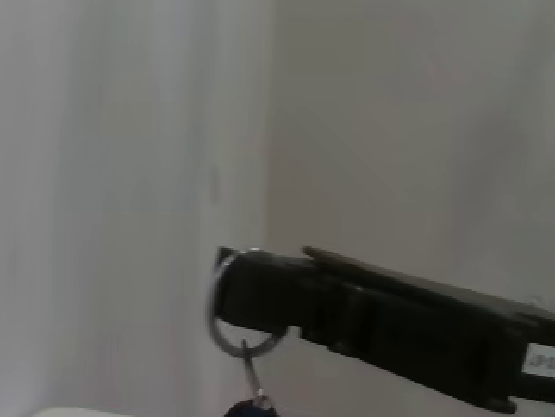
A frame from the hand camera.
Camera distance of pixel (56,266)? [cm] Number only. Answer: 79.6
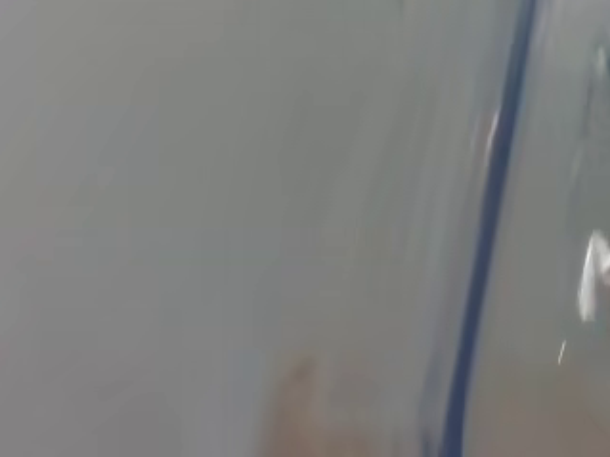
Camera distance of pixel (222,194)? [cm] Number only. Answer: 50.7
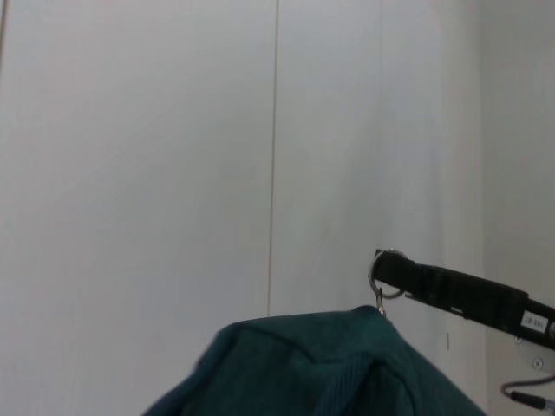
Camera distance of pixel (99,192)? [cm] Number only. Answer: 49.5
